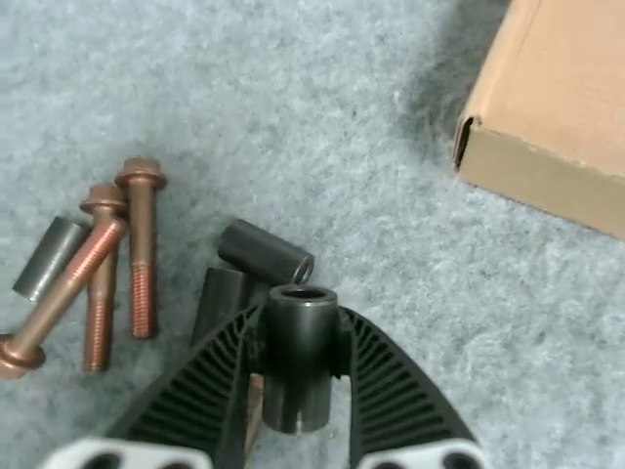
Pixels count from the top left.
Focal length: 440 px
Is the distance from the camera to the black sleeve located at (298,362) greater than the distance to the grey sleeve located at (49,258)? Answer yes or no.
Answer:
no
I'd like the distance from the camera to pixel (400,45). Use cm.
Answer:
~19 cm
i need the depth for pixel (355,357)
Use cm.
Answer:
~10 cm
Quick one: pixel (528,181) nearer the lens than pixel (333,234)? Answer yes or no.
Answer:
yes
